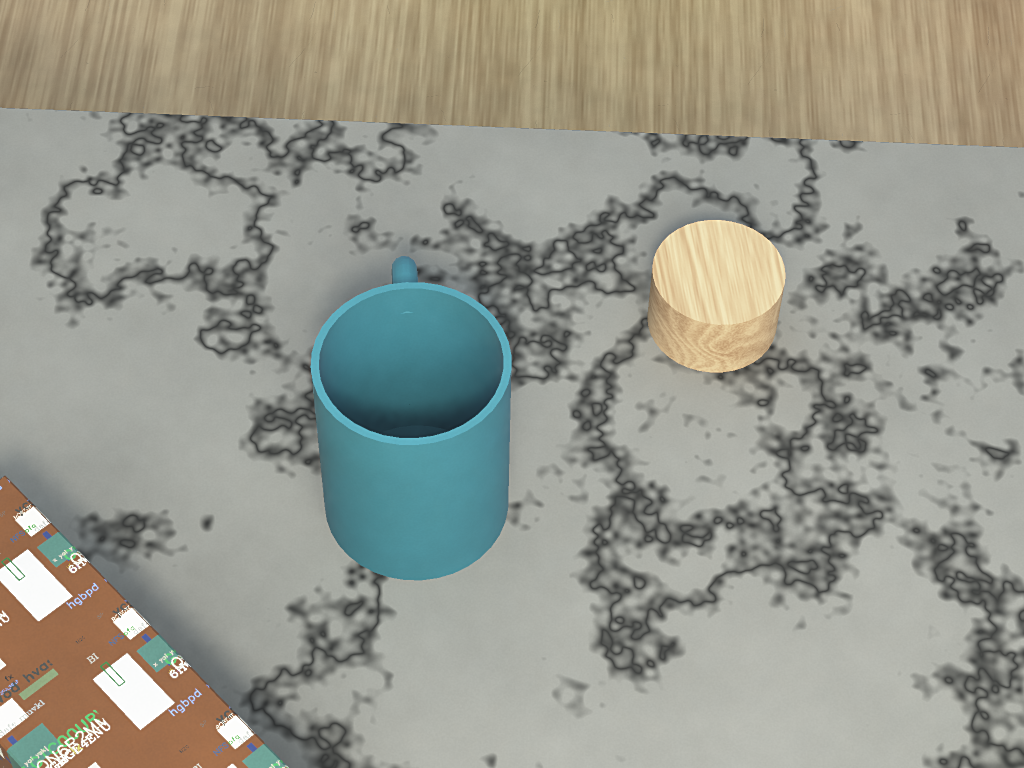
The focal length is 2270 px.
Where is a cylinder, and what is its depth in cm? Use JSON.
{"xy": [715, 295], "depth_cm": 94.1}
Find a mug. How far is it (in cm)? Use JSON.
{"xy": [413, 389], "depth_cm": 91.6}
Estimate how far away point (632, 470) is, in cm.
93.0
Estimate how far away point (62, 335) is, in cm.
96.6
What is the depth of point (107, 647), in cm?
77.4
